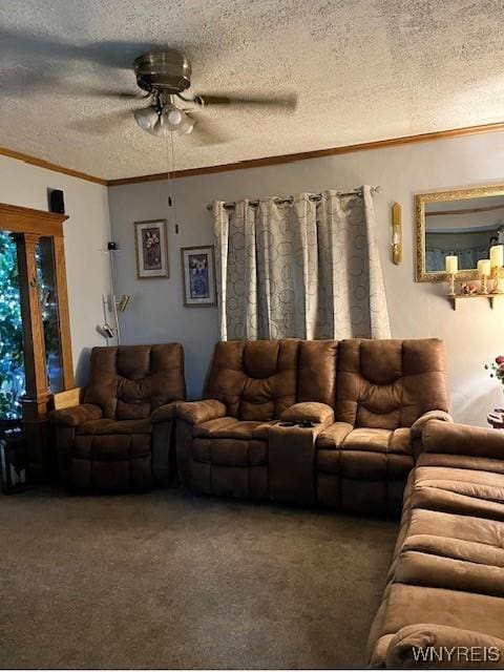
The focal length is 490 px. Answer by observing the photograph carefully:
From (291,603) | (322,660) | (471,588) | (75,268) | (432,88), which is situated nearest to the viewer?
(471,588)

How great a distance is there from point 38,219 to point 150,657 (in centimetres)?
313

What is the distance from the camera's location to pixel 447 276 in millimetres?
3617

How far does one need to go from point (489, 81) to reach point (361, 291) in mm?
1630

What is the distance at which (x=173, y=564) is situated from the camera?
2.50m

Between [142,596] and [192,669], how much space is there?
1.74 ft

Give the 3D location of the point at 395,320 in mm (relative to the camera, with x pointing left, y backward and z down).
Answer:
(-1118, -3834, -119)

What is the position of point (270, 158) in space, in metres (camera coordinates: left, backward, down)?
(-0.15, -4.04, -1.46)

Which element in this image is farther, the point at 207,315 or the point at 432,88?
the point at 207,315

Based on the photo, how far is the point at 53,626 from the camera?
2029 mm

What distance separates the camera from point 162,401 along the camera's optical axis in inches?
157

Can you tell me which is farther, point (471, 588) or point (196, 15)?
point (196, 15)

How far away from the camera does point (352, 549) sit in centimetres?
258

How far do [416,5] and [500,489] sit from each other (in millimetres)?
1973

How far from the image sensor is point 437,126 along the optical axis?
3.39 m

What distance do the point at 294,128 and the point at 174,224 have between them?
1.54 m

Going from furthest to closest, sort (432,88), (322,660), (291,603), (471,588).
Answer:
1. (432,88)
2. (291,603)
3. (322,660)
4. (471,588)

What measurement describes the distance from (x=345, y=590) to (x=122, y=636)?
0.98 meters

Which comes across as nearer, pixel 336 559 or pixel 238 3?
pixel 238 3

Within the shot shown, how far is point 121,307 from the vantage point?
461 cm

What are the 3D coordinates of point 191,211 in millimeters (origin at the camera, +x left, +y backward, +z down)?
(539, -4387, -1111)

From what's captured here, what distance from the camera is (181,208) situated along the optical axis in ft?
14.5

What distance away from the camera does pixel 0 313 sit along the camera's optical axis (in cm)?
396
